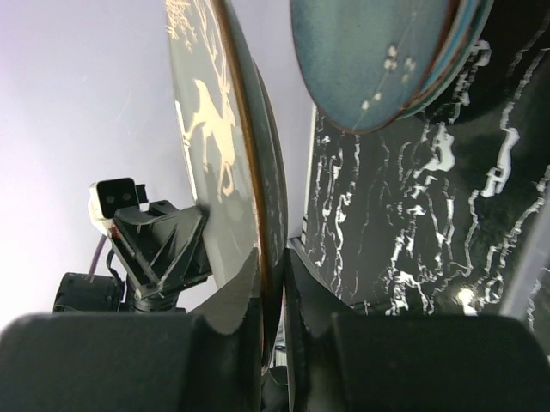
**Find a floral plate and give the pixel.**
(x=369, y=51)

